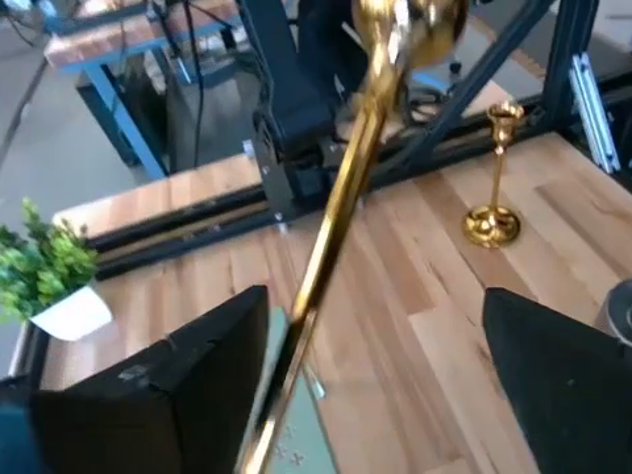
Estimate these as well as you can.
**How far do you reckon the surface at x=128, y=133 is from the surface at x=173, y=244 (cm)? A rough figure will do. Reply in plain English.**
The segment joining the surface at x=128, y=133 and the surface at x=173, y=244 has a length of 117 cm.

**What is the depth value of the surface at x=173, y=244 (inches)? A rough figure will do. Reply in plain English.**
The distance between the lens and the surface at x=173, y=244 is 23 in.

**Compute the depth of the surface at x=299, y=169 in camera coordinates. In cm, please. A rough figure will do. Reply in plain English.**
The range from the camera to the surface at x=299, y=169 is 55 cm.

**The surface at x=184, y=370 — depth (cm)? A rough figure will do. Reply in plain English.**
Looking through the camera, the surface at x=184, y=370 is about 6 cm away.

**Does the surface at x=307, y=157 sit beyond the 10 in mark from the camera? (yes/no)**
yes

